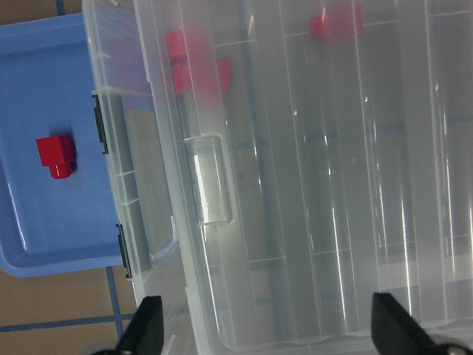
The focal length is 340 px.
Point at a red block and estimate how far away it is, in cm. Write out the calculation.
Pixel: (55, 153)
Endpoints: (53, 135), (62, 178)
Size in the image = sqrt((62 - 53)**2 + (178 - 135)**2) = 44 px
True size ~ 5.7 cm
Distance = focal length * true size / size in the image = 340 * 5.7 / 44 = 44.0 cm
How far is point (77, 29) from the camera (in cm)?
42.3
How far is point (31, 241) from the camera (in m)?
0.487
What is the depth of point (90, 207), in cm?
47.9
